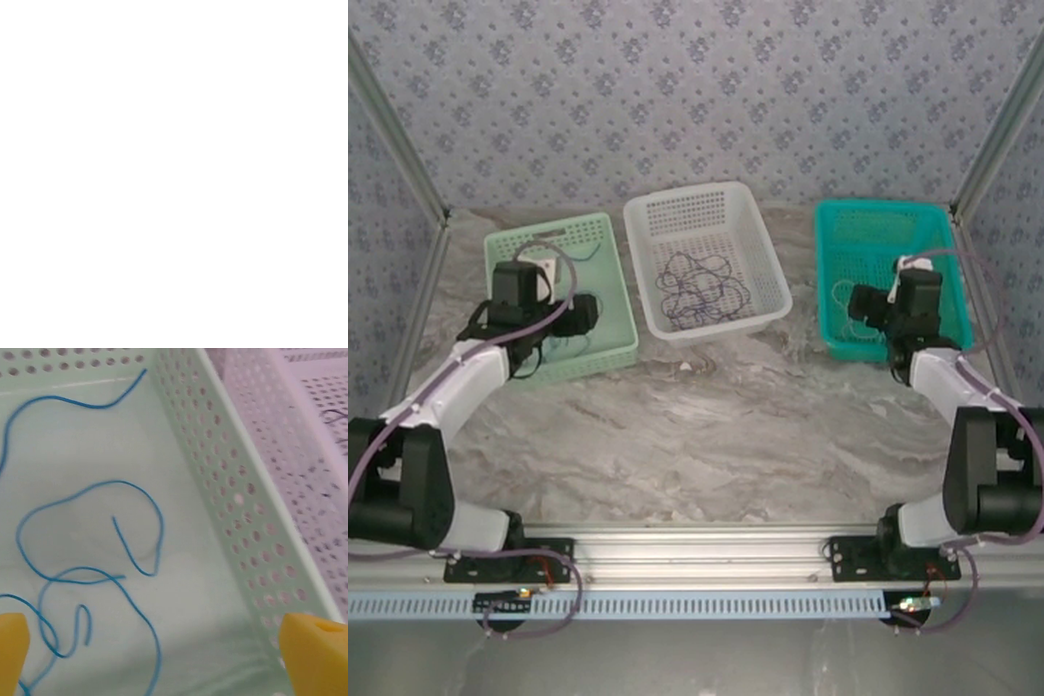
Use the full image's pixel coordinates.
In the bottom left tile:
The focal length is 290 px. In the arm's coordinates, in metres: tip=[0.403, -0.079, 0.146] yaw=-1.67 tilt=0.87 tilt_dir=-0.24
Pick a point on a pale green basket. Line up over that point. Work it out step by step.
Pale green basket: at (204, 457)
Going straight down, the gripper lands at: (126, 638)
Offset right in the image ≈ 0.057 m
Offset up in the image ≈ 0.140 m
Image right, in the arm's axes = (cos(yaw), sin(yaw)) = (cos(-1.67), sin(-1.67)) = (-0.099, -0.995)
Image up, in the arm's axes = (-sin(yaw), cos(yaw)) = (0.995, -0.099)
Move = offset right × image right + offset up × image up = 0.057 × (-0.099, -0.995) + 0.140 × (0.995, -0.099) = (0.134, -0.071) m
New position = tip + move = (0.403, -0.079) + (0.134, -0.071) = (0.537, -0.150) m
Distance to move = √(0.134² + (-0.071)²) = 0.152 m
Lined up to begin with (within 0.02 m)? 0.152 ≥ 0.02, so no
